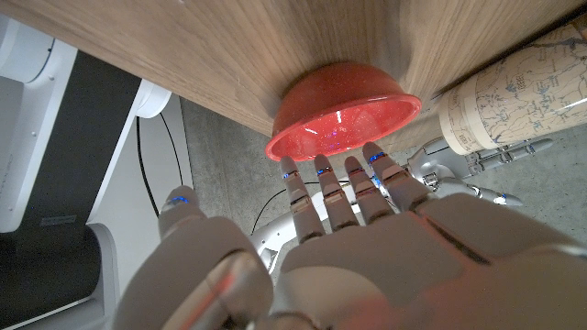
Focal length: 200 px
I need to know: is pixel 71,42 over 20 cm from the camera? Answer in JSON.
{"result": false}
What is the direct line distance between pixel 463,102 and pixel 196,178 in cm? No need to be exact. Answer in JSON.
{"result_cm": 135}
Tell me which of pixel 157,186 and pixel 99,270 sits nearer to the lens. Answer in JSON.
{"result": "pixel 99,270"}
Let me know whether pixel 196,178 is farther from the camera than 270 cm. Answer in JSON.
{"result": false}
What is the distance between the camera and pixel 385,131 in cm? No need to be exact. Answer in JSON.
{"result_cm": 25}
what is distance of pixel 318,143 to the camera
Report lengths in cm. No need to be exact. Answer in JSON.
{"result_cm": 29}
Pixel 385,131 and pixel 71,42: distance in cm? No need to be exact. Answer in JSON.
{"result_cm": 28}
